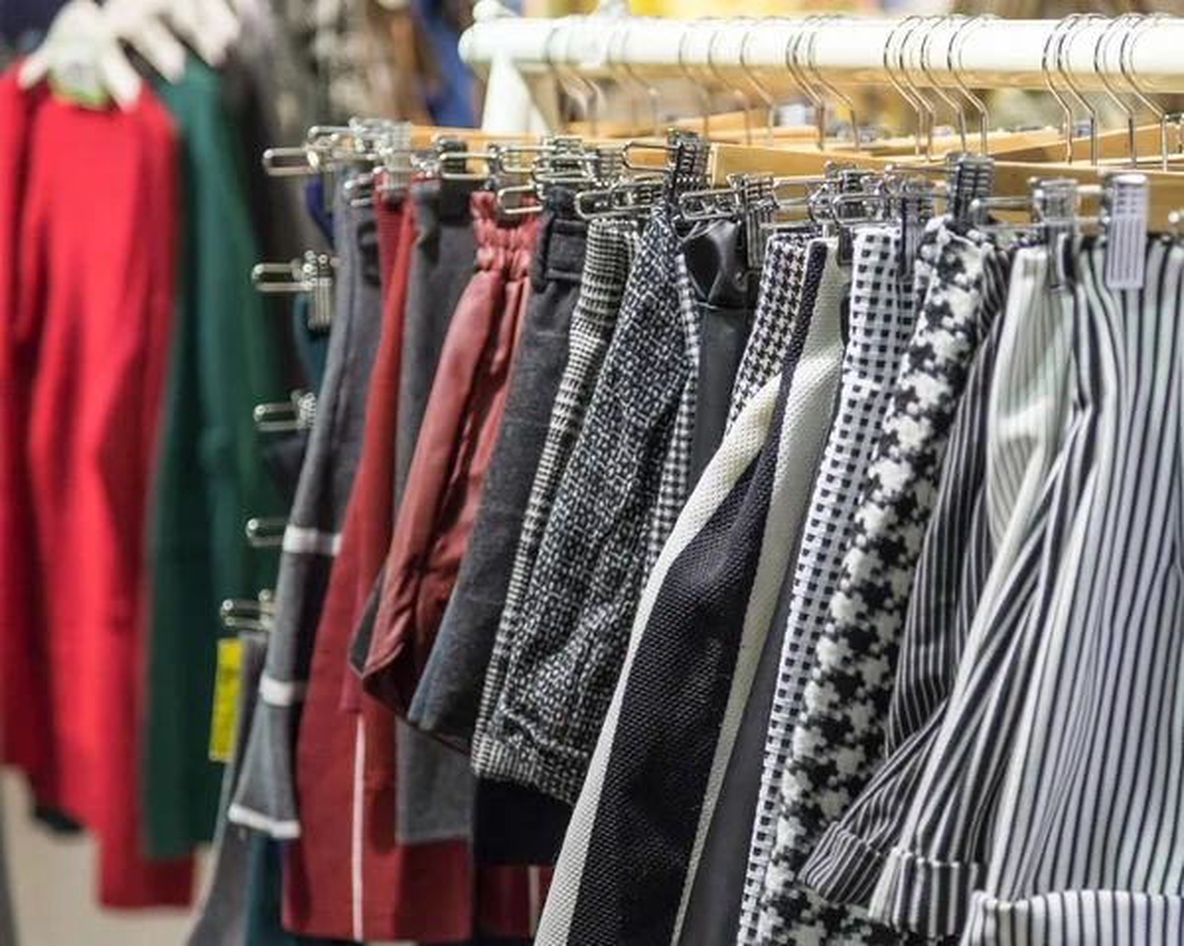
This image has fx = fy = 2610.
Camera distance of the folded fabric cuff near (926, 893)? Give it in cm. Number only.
136

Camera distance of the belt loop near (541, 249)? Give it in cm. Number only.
179

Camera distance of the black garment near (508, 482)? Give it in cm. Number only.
181

